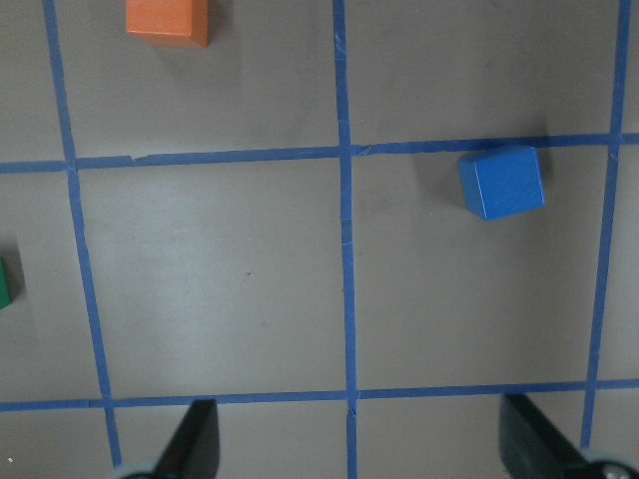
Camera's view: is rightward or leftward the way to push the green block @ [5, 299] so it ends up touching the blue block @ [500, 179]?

rightward

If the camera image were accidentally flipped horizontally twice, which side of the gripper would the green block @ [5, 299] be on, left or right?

left

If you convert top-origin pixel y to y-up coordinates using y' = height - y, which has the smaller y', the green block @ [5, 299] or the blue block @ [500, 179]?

the green block

